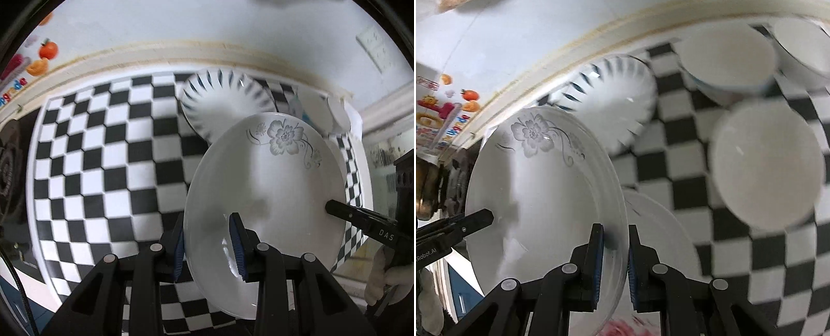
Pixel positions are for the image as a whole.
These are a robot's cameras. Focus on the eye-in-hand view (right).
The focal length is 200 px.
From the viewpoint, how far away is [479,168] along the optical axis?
0.573 ft

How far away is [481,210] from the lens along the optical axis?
0.175 metres

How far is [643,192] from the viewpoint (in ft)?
0.791

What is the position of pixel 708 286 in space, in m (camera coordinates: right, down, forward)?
(0.036, 0.048, 0.066)

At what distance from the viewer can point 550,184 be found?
158 millimetres

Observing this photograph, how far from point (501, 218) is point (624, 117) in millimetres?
209

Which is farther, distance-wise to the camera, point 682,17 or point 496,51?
point 496,51

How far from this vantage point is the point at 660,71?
27.0 centimetres

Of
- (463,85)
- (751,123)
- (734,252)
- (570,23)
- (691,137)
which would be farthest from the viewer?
(463,85)

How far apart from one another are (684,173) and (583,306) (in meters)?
0.190

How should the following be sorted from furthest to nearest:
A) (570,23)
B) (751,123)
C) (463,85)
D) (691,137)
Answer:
1. (463,85)
2. (570,23)
3. (691,137)
4. (751,123)

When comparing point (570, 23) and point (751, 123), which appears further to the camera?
point (570, 23)

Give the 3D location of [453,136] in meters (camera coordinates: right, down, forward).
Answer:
(-0.720, -0.150, 0.613)

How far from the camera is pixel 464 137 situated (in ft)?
2.002

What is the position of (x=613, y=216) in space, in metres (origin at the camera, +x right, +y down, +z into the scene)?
(-0.005, 0.028, 0.110)

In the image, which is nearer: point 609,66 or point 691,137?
point 691,137

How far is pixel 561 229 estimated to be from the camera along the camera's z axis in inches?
5.91

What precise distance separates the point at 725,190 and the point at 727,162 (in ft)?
0.085

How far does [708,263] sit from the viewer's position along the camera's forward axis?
185 millimetres

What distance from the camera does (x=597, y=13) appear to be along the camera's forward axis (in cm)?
26.4

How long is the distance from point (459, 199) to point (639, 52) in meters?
0.672

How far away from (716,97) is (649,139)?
10.3 centimetres

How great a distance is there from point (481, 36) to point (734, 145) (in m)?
0.455
